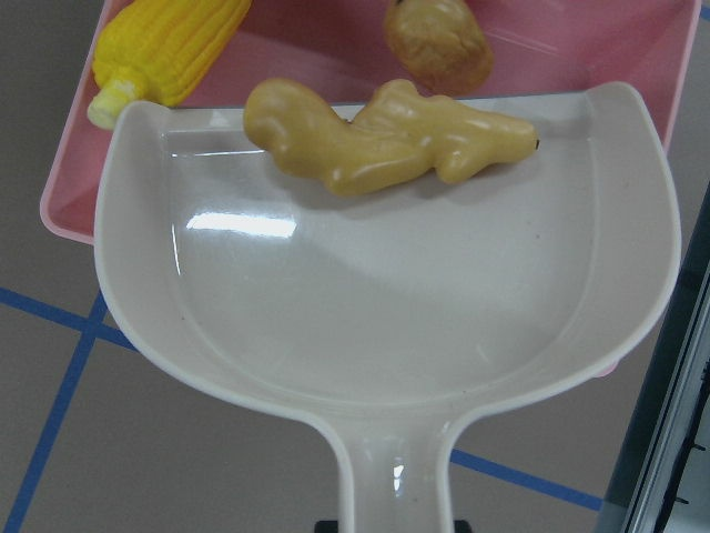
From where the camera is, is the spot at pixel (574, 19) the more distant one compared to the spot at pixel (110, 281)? Yes
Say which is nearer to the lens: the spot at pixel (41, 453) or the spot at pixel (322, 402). The spot at pixel (322, 402)
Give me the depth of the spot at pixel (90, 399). 0.360 meters
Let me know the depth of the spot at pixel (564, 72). 0.392 meters
